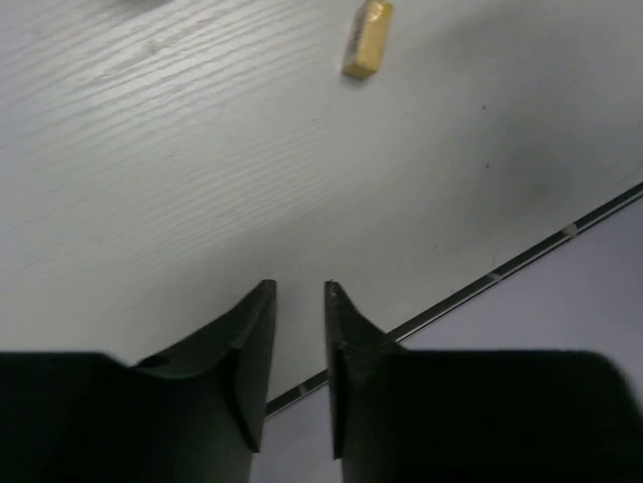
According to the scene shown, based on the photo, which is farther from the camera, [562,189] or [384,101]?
[562,189]

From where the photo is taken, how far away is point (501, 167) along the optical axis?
0.248 metres

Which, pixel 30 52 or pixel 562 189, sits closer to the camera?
pixel 30 52

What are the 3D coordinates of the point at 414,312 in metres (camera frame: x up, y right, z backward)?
(-0.043, 0.065, -0.255)

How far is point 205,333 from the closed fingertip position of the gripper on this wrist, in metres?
0.060

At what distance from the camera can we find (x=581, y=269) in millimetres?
278

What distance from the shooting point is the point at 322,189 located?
8.75 inches

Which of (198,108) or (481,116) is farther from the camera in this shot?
(481,116)

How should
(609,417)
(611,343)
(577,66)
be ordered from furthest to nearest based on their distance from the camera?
(611,343) > (577,66) > (609,417)

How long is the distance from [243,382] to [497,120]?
224 mm

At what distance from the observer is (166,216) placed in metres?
0.205

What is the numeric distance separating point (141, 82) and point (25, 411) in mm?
192

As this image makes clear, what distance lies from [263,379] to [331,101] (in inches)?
5.95

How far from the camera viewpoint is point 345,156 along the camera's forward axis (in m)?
0.222

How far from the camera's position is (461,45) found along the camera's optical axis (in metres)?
0.224

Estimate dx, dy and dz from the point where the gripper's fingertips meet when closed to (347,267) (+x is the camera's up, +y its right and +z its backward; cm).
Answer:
(0.4, 2.5, -8.7)

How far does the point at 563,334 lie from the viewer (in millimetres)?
289

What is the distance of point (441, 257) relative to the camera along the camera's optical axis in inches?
9.89

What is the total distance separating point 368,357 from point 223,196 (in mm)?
153

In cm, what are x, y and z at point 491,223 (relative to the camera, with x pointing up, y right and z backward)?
(1.4, 11.6, -25.5)

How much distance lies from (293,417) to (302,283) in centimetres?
8.7

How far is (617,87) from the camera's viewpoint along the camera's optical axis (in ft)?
0.839

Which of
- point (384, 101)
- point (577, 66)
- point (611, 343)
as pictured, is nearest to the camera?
point (384, 101)

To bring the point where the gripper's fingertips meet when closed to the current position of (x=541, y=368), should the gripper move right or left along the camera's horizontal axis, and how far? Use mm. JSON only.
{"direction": "right", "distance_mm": 25}

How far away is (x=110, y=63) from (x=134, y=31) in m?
0.019

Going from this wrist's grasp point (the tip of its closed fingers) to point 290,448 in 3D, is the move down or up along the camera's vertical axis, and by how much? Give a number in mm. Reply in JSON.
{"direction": "down", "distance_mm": 113}

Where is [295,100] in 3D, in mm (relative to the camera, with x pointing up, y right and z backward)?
(77, -10, -208)
